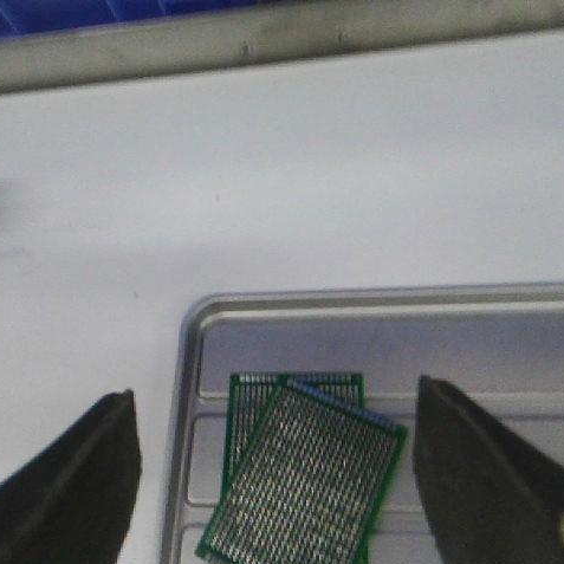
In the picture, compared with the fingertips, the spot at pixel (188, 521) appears lower.
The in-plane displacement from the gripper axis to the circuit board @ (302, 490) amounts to 0.5 inches to the right and 3.8 inches down.
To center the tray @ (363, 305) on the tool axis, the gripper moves 1.7 inches to the right and 1.6 inches down.
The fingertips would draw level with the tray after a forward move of 6.0 inches.
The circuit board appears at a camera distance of 9.4 inches.
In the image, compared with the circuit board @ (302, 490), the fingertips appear higher.
